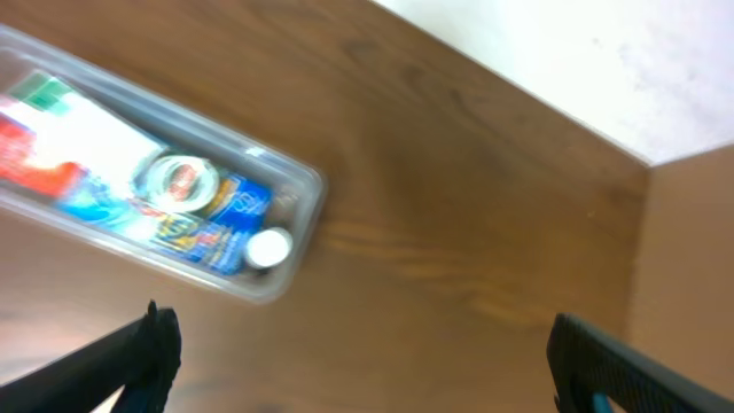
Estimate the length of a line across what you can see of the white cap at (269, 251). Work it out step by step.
Physical size: about 3.2 cm
Edge pixels: (262, 230), (274, 265)
Size in the image = sqrt((274 - 262)^2 + (265 - 230)^2) = 37 px
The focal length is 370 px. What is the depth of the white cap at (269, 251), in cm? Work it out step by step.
Distance from the camera = focal length * physical size / size in the image = 370 * 3.2 / 37 = 32.0 cm
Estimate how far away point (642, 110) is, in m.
0.549
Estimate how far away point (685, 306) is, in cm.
51.3
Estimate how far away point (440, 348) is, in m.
0.473
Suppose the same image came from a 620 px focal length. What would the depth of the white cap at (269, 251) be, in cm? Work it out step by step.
Distance from the camera = focal length * physical size / size in the image = 620 * 3.2 / 37 = 53.6 cm
